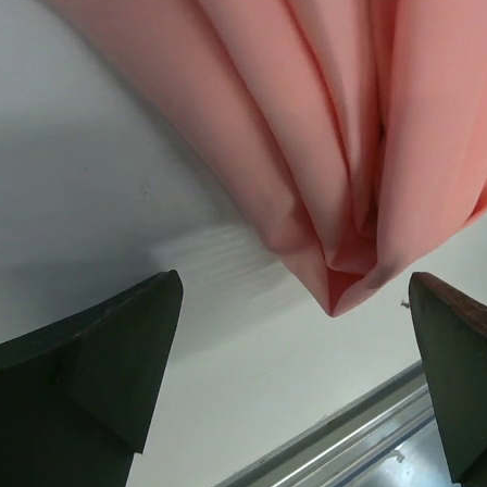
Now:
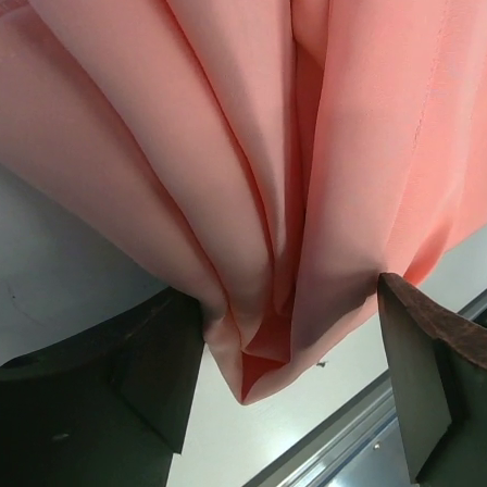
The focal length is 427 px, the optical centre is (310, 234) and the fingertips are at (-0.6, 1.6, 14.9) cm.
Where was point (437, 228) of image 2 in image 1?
out of view
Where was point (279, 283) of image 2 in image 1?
[358, 200]
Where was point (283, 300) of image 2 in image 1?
[363, 217]
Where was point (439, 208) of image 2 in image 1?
out of view
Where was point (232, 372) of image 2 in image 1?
[318, 287]
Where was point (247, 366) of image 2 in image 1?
[332, 281]
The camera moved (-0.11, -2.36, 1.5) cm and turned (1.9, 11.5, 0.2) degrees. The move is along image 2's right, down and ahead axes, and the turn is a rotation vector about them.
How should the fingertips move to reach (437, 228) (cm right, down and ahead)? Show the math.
Match in image 1: out of view, so can't triangulate
Depth ≈ 16.5 cm
Right of the camera = (x - centre x) · depth / focal length = (437 - 310) · 16.5 / 427 = 4.9 cm
Down from the camera = (y - centre y) · depth / focal length = (228 - 234) · 16.5 / 427 = -0.2 cm
Offset = (right, down, depth) - fingertips = (4.9, -0.2, 16.5) - (-0.6, 1.6, 14.9) = (5.5, -1.8, 1.6) cm
If I closed now, would that point be between the fingertips? no
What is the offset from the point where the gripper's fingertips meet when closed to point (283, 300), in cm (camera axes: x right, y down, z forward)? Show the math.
Match in image 1: (363, 217)
Lens distortion: small
Without the rotation = (363, 217) rotated by (-1.9, -11.5, -0.2) degrees = (277, 231)
Shift in y = 231 - 300 = -69 px
Pixels from centre = 231 - 234 = -3 px
Depth = (focal length · move down - pixels from centre · move ahead) / shift = (427 · (-2.36) - (-3) · 1.5) / (-69) = (-1007.72 - (-4.5)) / (-69) = -1003.22 / (-69) = 14.5 cm
Right of the camera = (x - centre x) · depth / focal length = (283 - 310) · 14.5 / 427 = -0.9 cm
Down from the camera = (y - centre y) · depth / focal length = (300 - 234) · 14.5 / 427 = 2.2 cm
Offset = (right, down, depth) - fingertips = (-0.9, 2.2, 14.5) - (-0.6, 1.6, 14.9) = (-0.3, 0.6, -0.4) cm
If I closed now, would that point be between the fingertips? yes
